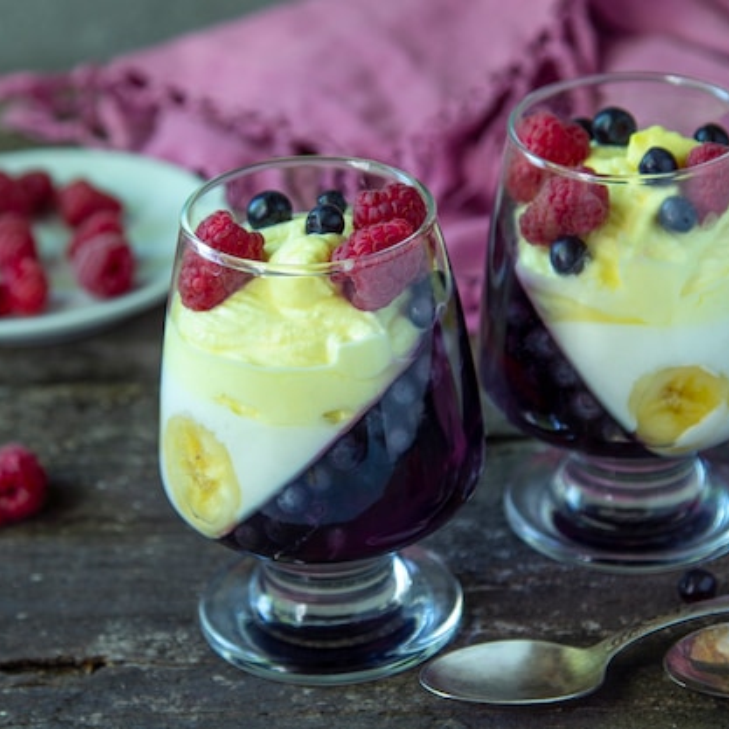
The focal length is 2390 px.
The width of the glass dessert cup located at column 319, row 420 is 7.3 cm.
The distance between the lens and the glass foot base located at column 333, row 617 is 58.8 cm.
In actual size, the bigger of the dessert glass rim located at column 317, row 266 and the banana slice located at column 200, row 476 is the dessert glass rim.
